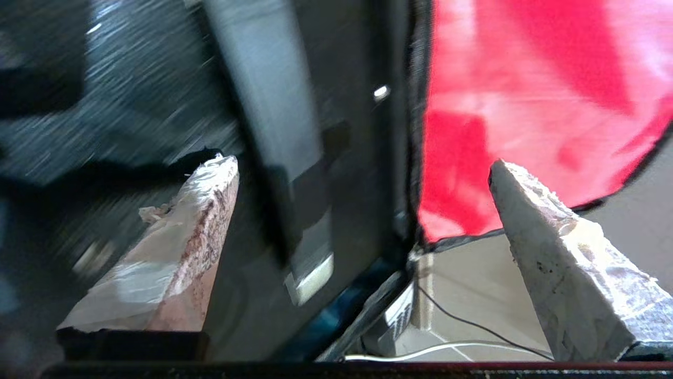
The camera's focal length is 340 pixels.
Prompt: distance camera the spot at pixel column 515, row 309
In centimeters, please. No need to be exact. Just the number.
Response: 48

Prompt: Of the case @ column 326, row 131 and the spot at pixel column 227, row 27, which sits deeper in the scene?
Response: case @ column 326, row 131

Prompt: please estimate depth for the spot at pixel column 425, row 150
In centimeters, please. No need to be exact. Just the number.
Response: 24

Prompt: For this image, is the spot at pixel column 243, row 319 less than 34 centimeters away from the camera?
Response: Yep

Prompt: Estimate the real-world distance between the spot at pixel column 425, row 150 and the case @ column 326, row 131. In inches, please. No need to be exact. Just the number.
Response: 4

